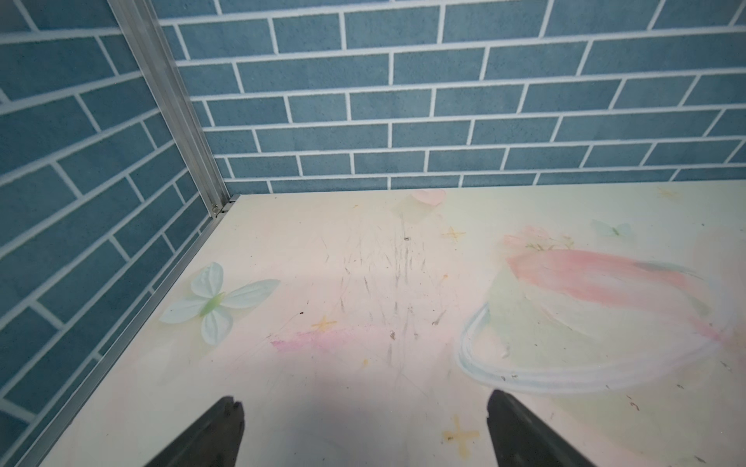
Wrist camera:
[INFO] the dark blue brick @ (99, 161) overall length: 10.2 centimeters
